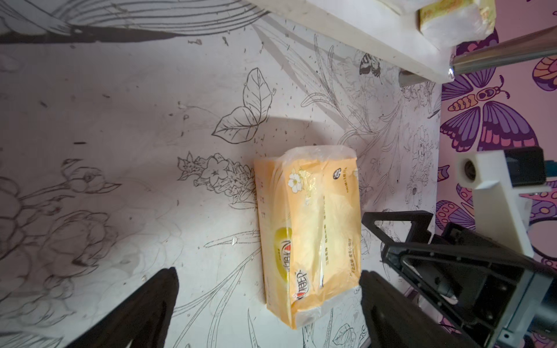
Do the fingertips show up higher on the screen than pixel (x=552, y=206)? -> No.
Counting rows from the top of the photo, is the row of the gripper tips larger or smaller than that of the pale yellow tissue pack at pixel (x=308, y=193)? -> The row number is larger for the gripper tips.
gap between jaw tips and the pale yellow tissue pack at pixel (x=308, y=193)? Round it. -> About 7 centimetres straight-line.
